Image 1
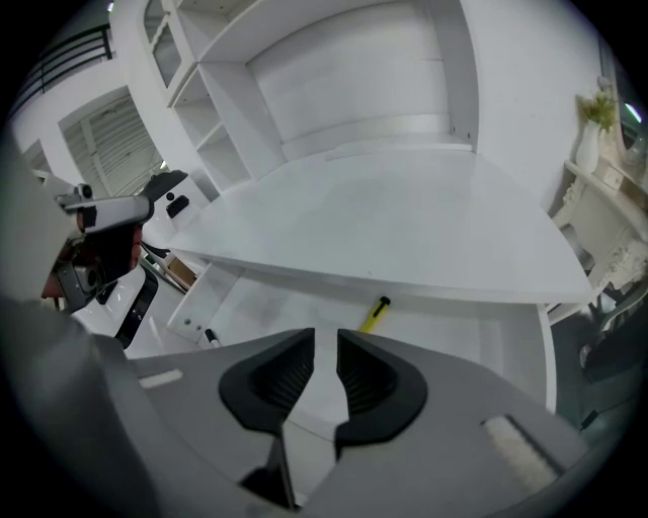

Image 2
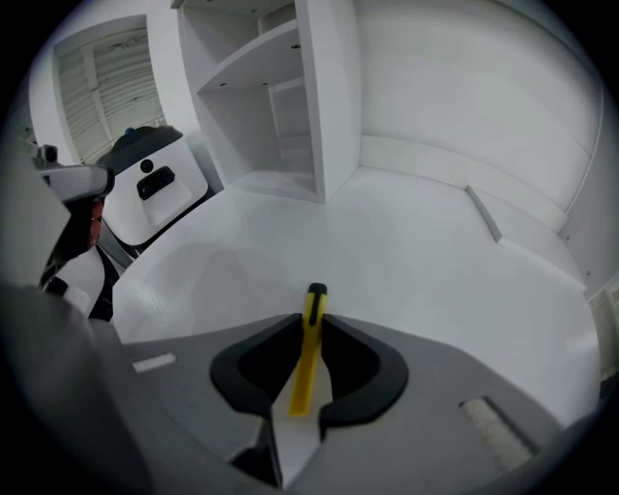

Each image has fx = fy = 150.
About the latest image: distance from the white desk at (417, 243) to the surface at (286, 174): 30.3 centimeters
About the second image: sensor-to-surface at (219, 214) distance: 25.7 centimeters
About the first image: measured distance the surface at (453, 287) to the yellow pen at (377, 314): 13.7 centimeters
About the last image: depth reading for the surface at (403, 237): 16.9 centimeters
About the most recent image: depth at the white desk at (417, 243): 16.0 centimeters
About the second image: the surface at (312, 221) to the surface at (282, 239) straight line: 5.0 centimeters
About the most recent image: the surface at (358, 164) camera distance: 34.9 centimeters
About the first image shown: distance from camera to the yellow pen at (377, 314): 20.8 centimeters
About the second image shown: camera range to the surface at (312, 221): 20.6 centimeters
